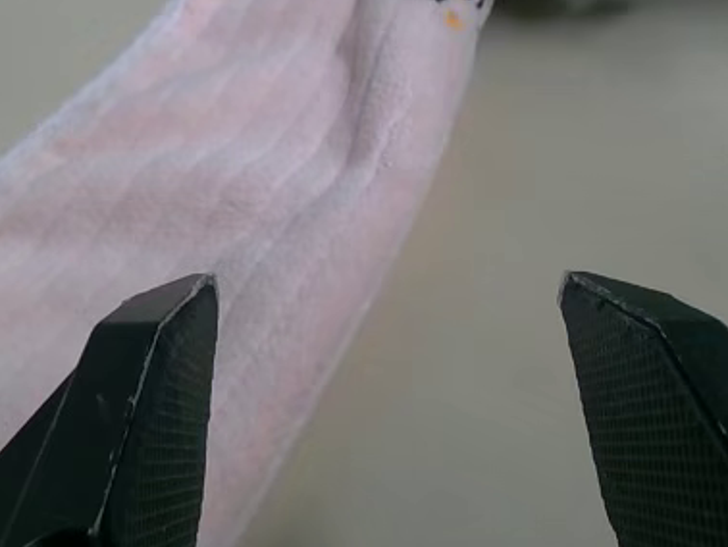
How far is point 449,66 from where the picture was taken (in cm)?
22.1

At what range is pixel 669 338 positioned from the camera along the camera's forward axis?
0.08m

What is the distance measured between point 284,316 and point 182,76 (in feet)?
0.34

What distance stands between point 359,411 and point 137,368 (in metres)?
0.09

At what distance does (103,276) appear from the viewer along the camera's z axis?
180 millimetres

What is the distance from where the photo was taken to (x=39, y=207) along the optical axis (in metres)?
0.20

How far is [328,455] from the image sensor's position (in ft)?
0.49

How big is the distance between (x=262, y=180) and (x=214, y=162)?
1.6 cm

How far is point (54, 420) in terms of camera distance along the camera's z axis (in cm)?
6.7

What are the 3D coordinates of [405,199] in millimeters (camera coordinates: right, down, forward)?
(10, -19, 192)

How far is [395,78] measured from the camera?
0.701ft

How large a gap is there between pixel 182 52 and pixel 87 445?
0.20 m

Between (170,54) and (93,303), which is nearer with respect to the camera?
(93,303)

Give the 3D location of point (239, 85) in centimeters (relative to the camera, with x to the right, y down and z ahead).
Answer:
(-3.8, -5.7, 22.7)

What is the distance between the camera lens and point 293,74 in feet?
0.76

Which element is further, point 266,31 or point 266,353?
point 266,31

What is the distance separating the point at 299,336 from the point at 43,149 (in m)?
0.10

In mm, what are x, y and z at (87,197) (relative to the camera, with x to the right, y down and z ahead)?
(-74, -20, 199)

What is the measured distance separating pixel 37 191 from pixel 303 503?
0.377 ft

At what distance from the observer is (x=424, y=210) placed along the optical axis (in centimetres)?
19.7

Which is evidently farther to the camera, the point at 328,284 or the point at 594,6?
the point at 594,6
